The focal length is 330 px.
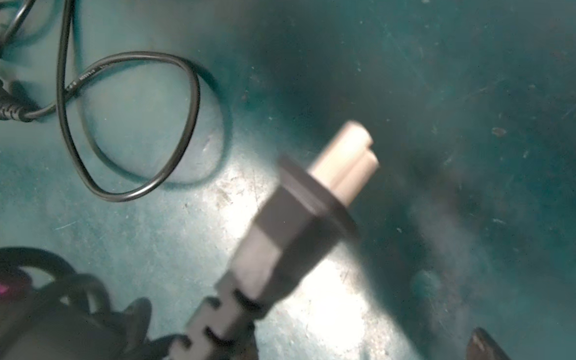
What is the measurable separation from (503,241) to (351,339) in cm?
8.8

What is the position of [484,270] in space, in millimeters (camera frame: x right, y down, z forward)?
(88, 38, 134)

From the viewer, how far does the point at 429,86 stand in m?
0.141

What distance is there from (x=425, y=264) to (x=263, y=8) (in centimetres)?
15.3

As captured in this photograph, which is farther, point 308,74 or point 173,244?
point 173,244

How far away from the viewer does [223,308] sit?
8.7 cm

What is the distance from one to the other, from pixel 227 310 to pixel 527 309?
0.125 m

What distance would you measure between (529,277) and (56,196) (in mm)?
319

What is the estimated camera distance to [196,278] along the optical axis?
22.3 cm

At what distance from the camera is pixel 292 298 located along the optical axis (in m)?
0.187

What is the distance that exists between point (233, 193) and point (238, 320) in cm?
12.2

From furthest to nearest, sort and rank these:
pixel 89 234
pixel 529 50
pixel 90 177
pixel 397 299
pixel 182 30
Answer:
1. pixel 89 234
2. pixel 90 177
3. pixel 182 30
4. pixel 397 299
5. pixel 529 50

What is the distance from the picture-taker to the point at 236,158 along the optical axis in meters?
0.201

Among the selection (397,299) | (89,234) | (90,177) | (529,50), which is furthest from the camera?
(89,234)

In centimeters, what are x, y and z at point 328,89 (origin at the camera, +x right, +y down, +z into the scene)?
(2.2, -4.4, 16.8)

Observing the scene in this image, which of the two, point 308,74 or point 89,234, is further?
point 89,234

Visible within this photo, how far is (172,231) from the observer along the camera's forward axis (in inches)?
9.09

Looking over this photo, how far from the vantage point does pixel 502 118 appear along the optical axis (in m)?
0.126

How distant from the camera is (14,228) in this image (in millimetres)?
321

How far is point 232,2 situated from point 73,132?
0.515 feet

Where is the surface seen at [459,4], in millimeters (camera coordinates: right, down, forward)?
(77, -74, 132)

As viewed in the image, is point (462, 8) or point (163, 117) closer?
point (462, 8)

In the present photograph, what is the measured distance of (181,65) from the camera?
0.693 ft
